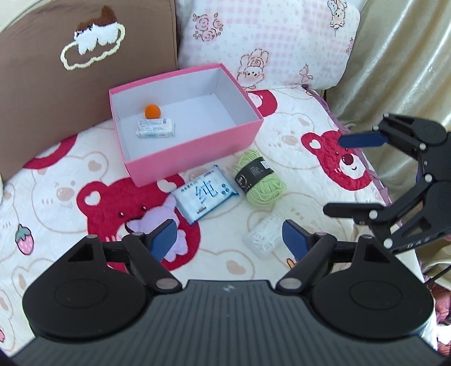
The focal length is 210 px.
If the two vertical halves of the frame changed places, would the white packet @ (156,127) be found to the left of the centre line?

no

Reading the picture as a north-up map, is the blue tissue pack further north than the white packet @ (156,127)?

no

After applying np.flipud to the image, which would appear lower, the orange ball or the blue tissue pack?

the orange ball

